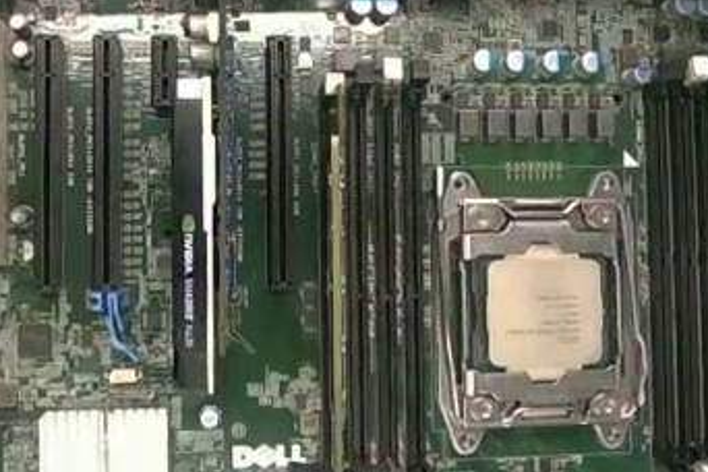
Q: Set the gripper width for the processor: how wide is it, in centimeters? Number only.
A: 4.4
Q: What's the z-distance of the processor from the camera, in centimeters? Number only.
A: 29.6
